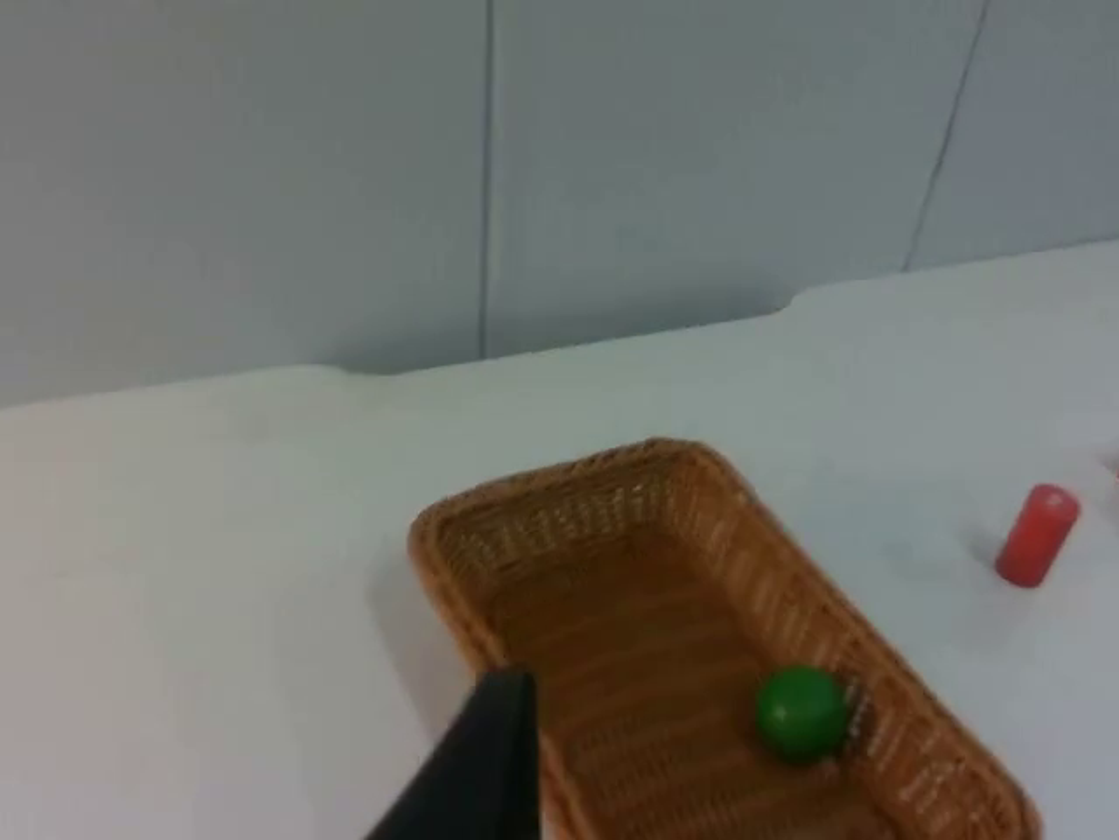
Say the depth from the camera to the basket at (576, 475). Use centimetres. 61.8cm
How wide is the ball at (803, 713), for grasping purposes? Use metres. 0.045m
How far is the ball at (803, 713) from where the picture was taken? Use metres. 0.510m
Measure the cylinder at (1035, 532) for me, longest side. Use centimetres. 6.8cm
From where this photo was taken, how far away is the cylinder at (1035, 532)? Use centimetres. 64.0cm
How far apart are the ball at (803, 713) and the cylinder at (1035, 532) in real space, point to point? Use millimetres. 223mm
